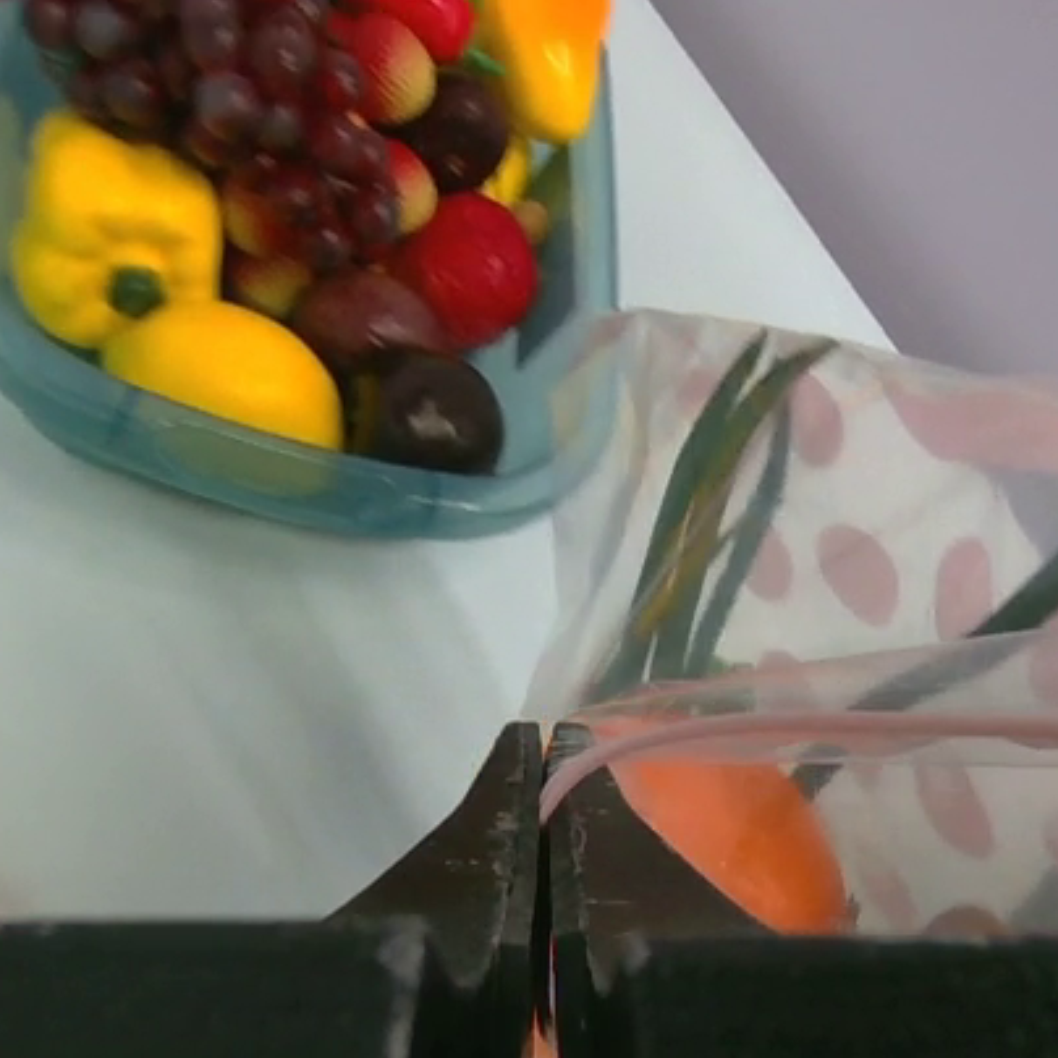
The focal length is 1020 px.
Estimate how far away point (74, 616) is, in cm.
34.7
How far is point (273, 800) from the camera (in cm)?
35.2
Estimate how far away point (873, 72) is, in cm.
62.8
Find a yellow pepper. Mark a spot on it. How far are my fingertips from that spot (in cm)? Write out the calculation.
Where the fingertips would meet: at (546, 733), depth ≈ 14.9 cm
Yellow pepper: at (119, 229), depth ≈ 35.0 cm
Ahead = object depth − fingertip depth = 35.0 − 14.9 = 20.1 cm
Right of the fingertips ≈ -15.0 cm
Down from the fingertips ≈ -15.0 cm
Distance = √(ahead² + right² + down²) = √(20.1² + (-15.0)² + (-15.0)²) = 29.2 cm
